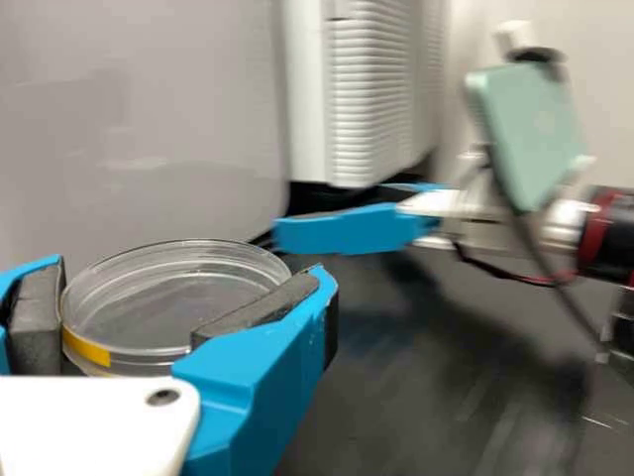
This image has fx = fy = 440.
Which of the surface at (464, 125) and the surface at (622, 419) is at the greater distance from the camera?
It's the surface at (464, 125).
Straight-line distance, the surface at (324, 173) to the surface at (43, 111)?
The distance is about 28.5cm.
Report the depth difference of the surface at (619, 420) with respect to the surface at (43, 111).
Roughly -3.9cm.
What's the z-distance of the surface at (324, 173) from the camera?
It's roughly 48.5cm from the lens.
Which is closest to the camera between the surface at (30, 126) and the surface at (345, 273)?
That's the surface at (30, 126).
